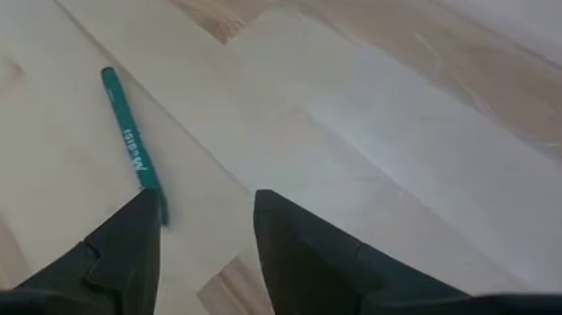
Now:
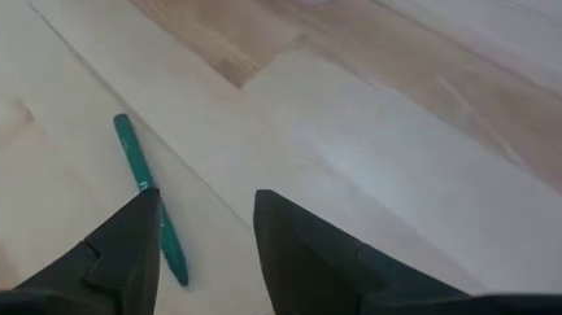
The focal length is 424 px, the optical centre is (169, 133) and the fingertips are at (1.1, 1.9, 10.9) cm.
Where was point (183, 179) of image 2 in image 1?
[165, 126]
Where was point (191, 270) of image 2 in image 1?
[171, 209]
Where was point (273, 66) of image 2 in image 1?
[258, 23]
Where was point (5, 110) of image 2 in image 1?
out of view
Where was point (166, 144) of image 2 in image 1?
[150, 94]
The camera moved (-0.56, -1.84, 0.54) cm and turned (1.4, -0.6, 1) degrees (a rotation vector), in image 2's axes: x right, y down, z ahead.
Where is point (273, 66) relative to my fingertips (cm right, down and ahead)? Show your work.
Match in image 1: (258, 23)
Lens distortion: small
Without the rotation = (258, 23) rotated by (-1.4, 0.6, -1) degrees = (260, 32)
Parallax in y = 32 - 66 = -34 px
Pixels from centre = 32 - 133 = -101 px
Depth = (focal length * move down - pixels from centre * move ahead) / parallax = (424 * (-1.84) - (-101) * 0.54) / (-34) = (-780.16 - (-54.54)) / (-34) = -725.62 / (-34) = 21.3 cm
Right of the camera = (x - centre x) * depth / focal length = (273 - 169) * 21.3 / 424 = 5.2 cm
Down from the camera = (y - centre y) * depth / focal length = (66 - 133) * 21.3 / 424 = -3.4 cm
From the fingertips = (right, down, depth) - fingertips = (5.2, -3.4, 21.3) - (1.1, 1.9, 10.9) = (4.1, -5.3, 10.4) cm
If I closed now, would that point be between the fingertips? no
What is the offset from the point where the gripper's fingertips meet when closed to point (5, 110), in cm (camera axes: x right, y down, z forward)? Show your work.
Match in image 1: out of view, so can't triangulate
Depth: about 24.7 cm
Right of the camera = (x - centre x) * depth / focal length = (5 - 169) * 24.7 / 424 = -9.6 cm
Down from the camera = (y - centre y) * depth / focal length = (110 - 133) * 24.7 / 424 = -1.3 cm
From the fingertips = (right, down, depth) - fingertips = (-9.6, -1.3, 24.7) - (1.1, 1.9, 10.9) = (-10.7, -3.2, 13.8) cm
If I closed now, would that point be between the fingertips? no
